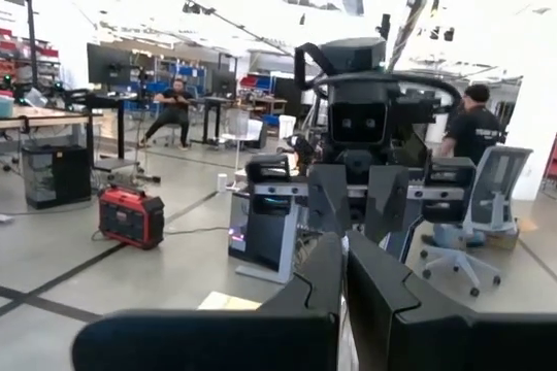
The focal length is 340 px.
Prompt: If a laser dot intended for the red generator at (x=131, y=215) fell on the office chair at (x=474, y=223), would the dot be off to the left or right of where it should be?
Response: right

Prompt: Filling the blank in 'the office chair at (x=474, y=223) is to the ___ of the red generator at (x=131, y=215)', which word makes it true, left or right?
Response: right

